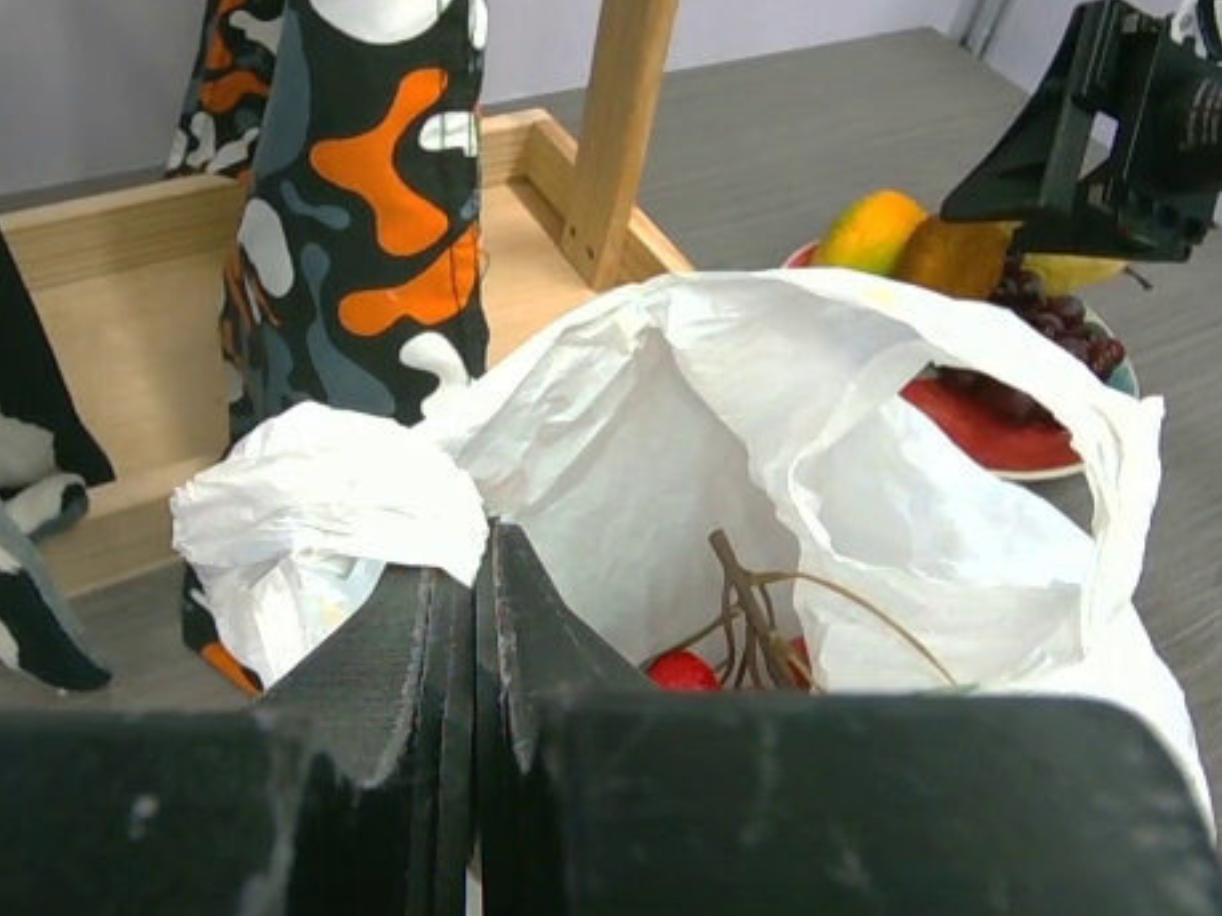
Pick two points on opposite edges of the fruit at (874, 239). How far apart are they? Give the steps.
Actual size: about 4.1 cm
Edge pixels: (840, 217), (897, 255)
Size in the image = sqrt((897 - 840)^2 + (255 - 217)^2) = 69 px
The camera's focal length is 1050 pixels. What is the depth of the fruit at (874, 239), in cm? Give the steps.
Distance = focal length * actual size / size in the image = 1050 * 4.1 / 69 = 62.4 cm
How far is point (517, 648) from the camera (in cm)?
9.5
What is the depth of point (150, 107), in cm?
69.4
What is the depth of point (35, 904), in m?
0.031
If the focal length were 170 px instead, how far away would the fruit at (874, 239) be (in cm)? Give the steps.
Distance = focal length * actual size / size in the image = 170 * 4.1 / 69 = 10.1 cm
